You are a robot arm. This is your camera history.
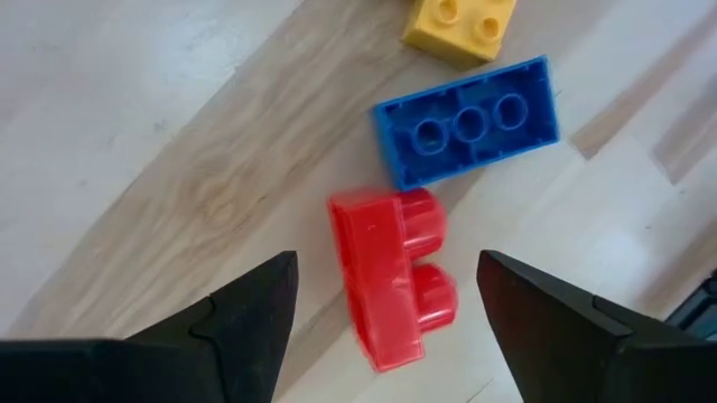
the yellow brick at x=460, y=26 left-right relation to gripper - right
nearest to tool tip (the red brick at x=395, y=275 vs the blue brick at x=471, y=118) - the red brick
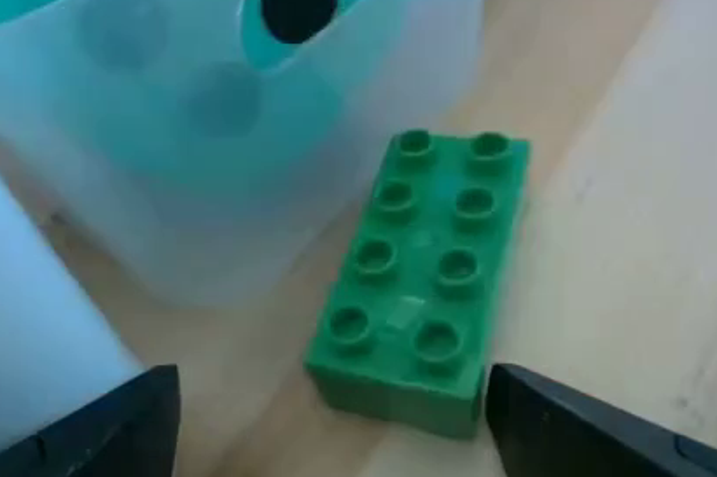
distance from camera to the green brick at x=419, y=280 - 11.0 cm
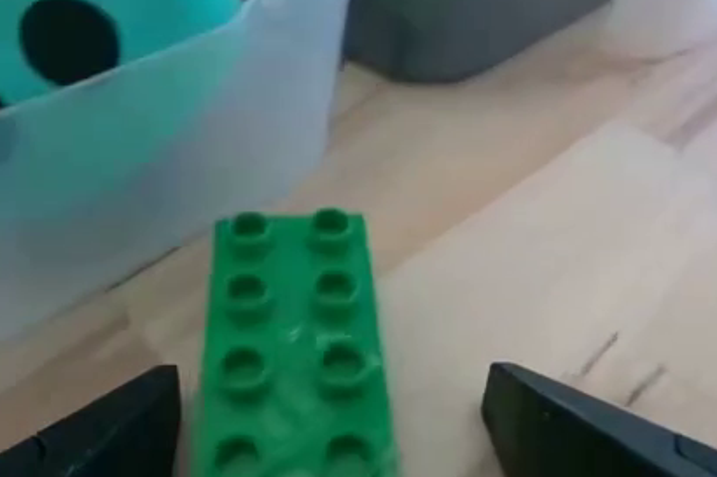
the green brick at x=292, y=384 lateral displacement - left 1.0 cm
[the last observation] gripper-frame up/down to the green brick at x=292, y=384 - up 1.1 cm
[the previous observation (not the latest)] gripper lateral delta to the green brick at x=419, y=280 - right 1.4 cm
